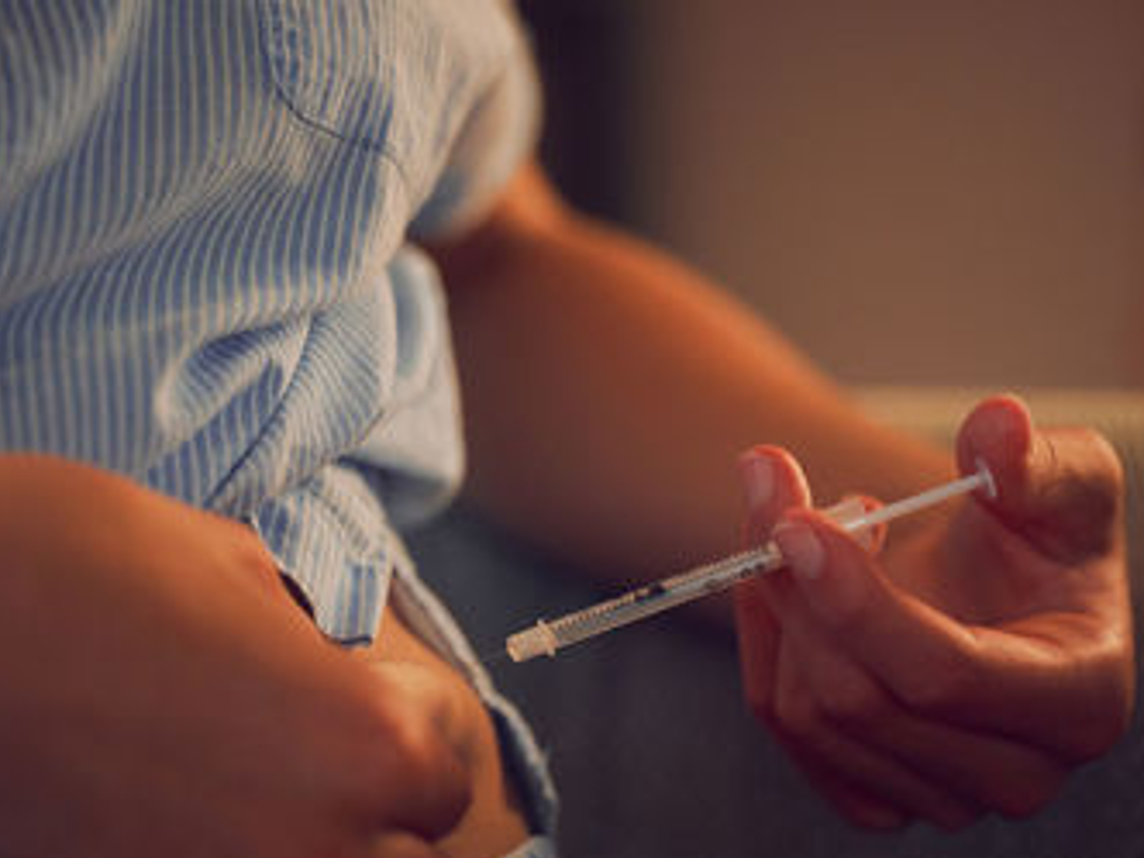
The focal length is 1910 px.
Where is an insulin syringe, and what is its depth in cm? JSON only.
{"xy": [718, 573], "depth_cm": 43.5}
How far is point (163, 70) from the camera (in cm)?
38.1
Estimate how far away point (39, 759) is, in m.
0.329
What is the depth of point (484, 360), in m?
0.574
